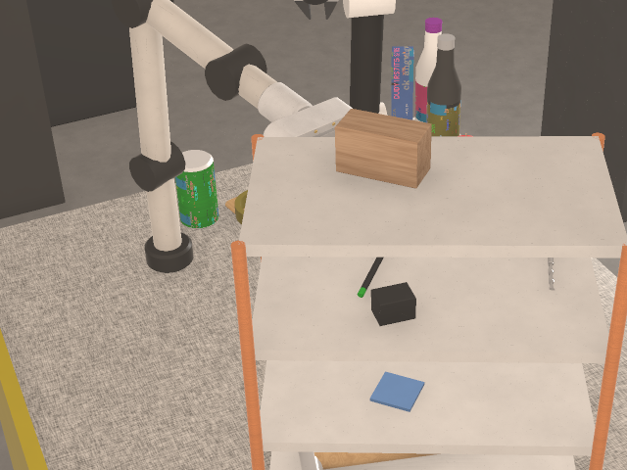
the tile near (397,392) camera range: 1.38 m
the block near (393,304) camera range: 1.25 m
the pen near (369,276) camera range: 1.33 m
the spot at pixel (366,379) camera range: 1.40 m
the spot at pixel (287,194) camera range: 1.23 m
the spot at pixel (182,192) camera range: 1.90 m
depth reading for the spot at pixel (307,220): 1.19 m
